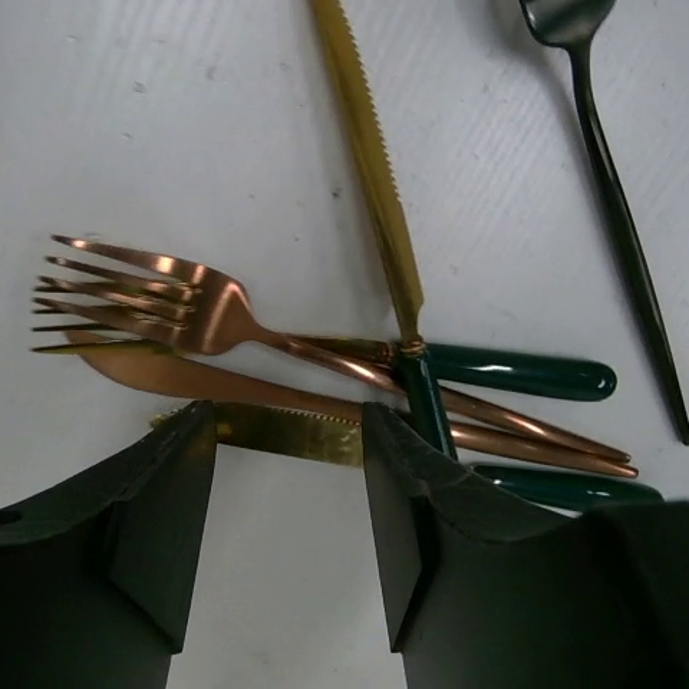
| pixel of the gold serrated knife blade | x=274, y=431 |
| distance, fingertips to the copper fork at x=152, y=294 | 2.3 in |
